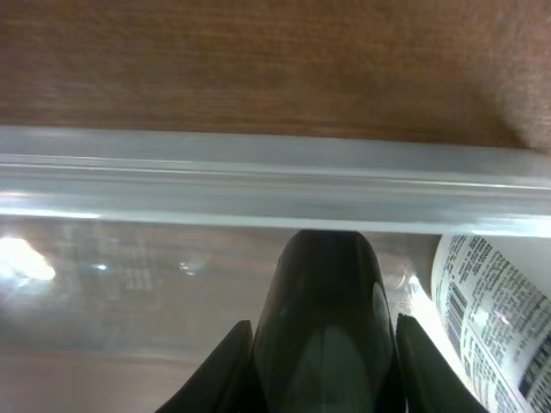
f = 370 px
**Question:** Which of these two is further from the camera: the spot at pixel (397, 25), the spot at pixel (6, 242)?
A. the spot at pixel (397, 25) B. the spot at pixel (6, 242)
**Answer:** B

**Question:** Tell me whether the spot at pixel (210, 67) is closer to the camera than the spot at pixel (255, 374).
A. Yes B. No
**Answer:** B

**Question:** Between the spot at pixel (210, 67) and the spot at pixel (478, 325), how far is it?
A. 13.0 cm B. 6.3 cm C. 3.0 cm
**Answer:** A

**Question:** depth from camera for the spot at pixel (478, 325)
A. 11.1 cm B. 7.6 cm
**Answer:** A

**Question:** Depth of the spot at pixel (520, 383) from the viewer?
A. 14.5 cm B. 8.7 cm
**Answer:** B

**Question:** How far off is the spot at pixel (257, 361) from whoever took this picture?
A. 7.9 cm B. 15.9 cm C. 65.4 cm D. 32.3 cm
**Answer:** A

